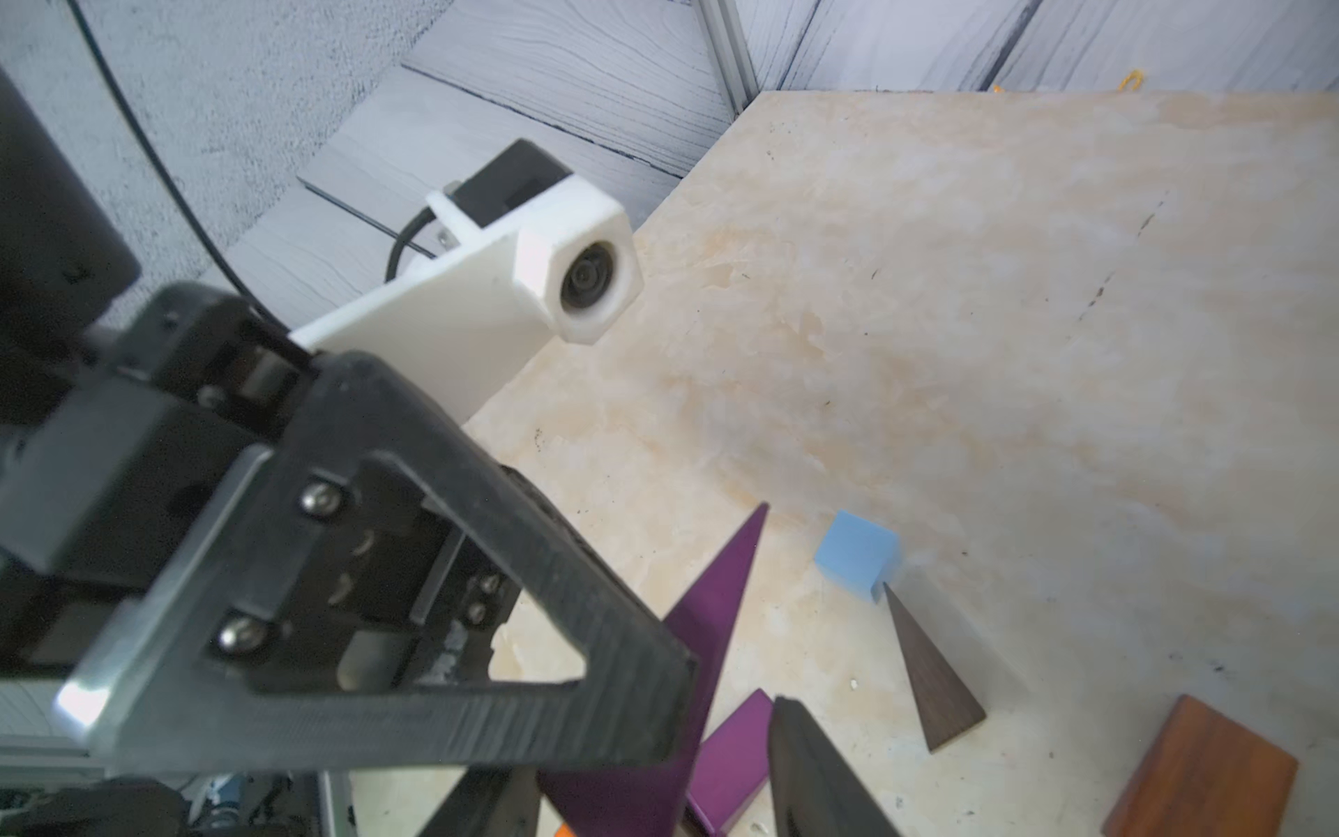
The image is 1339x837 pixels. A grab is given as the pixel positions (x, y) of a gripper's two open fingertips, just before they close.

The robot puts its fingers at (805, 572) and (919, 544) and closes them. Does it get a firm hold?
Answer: Yes

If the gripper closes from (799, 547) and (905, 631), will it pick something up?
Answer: No

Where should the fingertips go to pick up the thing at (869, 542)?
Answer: [[838, 611], [877, 517]]

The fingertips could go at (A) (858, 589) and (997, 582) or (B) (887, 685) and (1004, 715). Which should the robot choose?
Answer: B

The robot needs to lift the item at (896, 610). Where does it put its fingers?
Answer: [[884, 672], [981, 661]]

